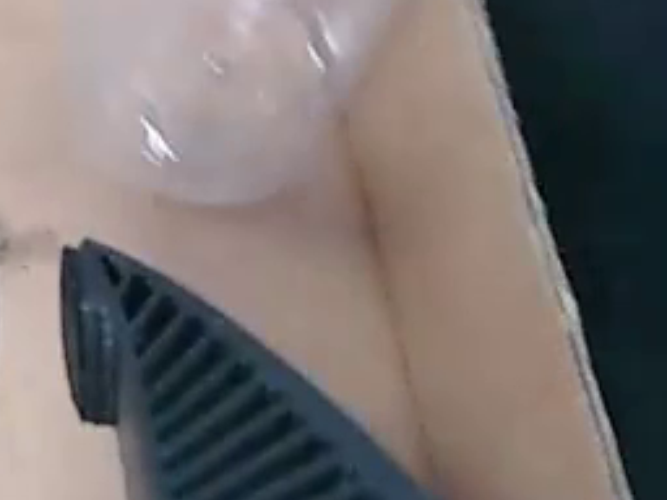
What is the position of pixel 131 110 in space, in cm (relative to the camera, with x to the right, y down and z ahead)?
(-3.0, -2.0, 17.3)

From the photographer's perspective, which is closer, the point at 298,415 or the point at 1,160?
the point at 298,415

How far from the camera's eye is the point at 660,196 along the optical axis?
18.9 cm

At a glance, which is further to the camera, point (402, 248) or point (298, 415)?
point (402, 248)

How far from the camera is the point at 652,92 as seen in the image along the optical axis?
0.632 feet

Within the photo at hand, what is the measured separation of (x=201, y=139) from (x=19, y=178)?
0.028 metres

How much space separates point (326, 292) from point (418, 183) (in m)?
0.024

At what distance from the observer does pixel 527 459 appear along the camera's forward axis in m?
0.141

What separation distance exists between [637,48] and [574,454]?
8.6 centimetres

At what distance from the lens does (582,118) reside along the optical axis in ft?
0.622

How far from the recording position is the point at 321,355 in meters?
0.169

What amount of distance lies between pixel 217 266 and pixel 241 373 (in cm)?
6.1

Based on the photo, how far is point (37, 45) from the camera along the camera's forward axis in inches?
6.78

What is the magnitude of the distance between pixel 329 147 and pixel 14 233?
0.158 ft

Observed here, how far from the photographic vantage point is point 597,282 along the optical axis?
18.4 cm

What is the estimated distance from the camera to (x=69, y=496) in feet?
0.518

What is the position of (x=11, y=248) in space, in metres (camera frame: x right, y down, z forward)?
(-0.045, 0.000, 0.164)

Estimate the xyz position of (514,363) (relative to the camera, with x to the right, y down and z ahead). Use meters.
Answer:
(0.020, 0.012, 0.140)

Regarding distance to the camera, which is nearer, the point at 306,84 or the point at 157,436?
the point at 157,436

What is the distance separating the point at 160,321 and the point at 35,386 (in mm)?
52

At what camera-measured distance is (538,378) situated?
0.443 feet
